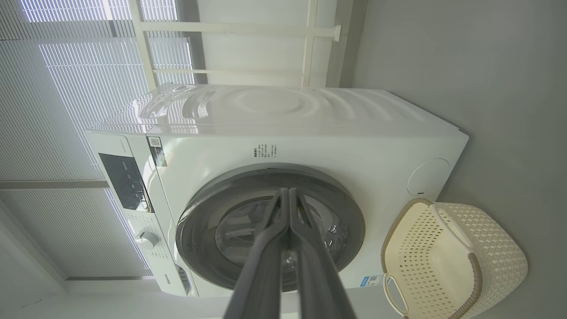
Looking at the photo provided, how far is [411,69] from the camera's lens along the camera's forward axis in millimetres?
717

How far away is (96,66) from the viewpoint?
123.1cm

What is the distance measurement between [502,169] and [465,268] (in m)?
0.258

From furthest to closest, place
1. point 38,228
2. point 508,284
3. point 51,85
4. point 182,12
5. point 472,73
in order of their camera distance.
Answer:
point 38,228
point 51,85
point 182,12
point 472,73
point 508,284

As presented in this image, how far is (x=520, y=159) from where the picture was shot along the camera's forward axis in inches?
15.62

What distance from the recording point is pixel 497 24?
0.428 m

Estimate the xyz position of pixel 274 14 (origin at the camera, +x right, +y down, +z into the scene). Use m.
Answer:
(-0.041, -0.868, 1.145)

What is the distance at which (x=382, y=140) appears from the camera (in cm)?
46.7

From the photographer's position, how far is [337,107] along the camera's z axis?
636 mm

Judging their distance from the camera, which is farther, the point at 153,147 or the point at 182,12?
the point at 182,12

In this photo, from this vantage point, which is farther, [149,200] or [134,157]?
[149,200]

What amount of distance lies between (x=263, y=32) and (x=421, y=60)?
0.843 metres

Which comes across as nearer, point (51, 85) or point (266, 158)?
point (266, 158)

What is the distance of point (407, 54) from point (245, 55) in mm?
867

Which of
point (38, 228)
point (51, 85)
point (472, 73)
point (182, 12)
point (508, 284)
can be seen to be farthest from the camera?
point (38, 228)

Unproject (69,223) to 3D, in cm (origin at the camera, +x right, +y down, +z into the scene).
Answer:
(-182.2, 40.4, 180.1)

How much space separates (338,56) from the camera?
115.5 centimetres

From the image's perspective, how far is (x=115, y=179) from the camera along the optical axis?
0.477 meters

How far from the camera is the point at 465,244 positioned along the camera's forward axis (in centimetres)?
37.1

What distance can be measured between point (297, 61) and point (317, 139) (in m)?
1.019

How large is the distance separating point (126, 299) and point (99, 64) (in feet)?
6.685

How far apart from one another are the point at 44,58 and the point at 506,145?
2.080 meters

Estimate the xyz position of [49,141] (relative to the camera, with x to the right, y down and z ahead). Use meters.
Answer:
(-1.597, -0.243, 1.429)
